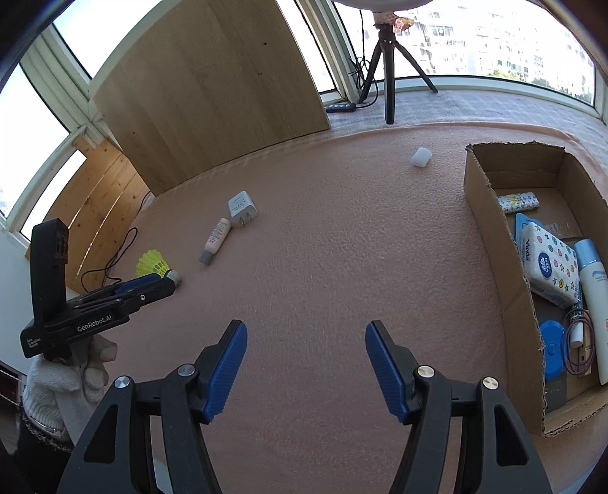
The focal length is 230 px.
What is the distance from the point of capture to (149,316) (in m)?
0.32

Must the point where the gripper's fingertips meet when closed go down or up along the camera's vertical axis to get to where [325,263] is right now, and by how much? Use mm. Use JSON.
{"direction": "up", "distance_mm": 37}

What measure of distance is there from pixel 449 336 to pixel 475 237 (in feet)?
0.35

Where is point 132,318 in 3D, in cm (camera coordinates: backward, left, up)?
(-34.5, 32.7, -10.3)

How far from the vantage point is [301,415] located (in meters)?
0.17

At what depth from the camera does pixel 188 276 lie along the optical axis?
0.33m

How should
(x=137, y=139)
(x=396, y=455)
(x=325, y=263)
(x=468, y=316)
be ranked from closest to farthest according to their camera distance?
(x=396, y=455)
(x=468, y=316)
(x=325, y=263)
(x=137, y=139)

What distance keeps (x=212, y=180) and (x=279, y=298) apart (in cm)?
35.7

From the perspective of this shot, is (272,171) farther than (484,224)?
Yes

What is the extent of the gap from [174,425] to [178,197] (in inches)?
22.64

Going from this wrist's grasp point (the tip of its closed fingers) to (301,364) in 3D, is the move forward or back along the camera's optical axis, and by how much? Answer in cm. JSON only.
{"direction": "forward", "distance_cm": 7.1}

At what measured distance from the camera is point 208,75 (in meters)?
0.32

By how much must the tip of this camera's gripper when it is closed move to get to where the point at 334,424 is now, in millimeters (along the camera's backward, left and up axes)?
(-33, -24, -98)

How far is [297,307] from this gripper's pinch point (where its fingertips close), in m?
0.10

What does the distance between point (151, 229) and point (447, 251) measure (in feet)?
1.96

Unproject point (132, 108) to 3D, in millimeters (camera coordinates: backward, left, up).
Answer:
(-365, 433, 389)

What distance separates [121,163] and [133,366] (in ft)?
2.10

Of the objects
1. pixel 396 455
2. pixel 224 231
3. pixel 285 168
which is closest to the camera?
pixel 396 455

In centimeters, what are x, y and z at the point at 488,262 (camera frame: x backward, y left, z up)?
(-17.4, -17.5, 0.1)

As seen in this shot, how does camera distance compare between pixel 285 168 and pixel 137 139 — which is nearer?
pixel 285 168

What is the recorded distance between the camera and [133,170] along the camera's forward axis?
585 millimetres

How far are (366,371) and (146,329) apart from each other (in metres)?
0.34

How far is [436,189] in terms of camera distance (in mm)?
235

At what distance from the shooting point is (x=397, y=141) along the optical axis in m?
0.30

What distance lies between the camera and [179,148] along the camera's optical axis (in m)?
0.46

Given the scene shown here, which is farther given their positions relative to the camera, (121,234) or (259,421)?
(121,234)

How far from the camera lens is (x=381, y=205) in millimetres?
255
